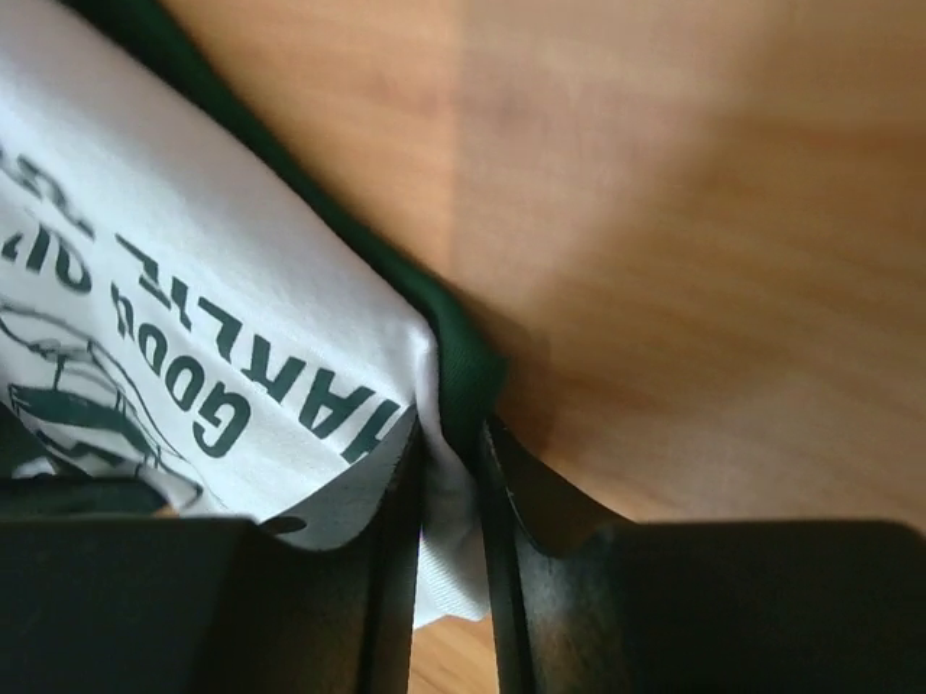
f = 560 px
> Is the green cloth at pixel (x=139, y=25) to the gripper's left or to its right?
left
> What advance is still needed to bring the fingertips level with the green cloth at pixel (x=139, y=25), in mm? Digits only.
57
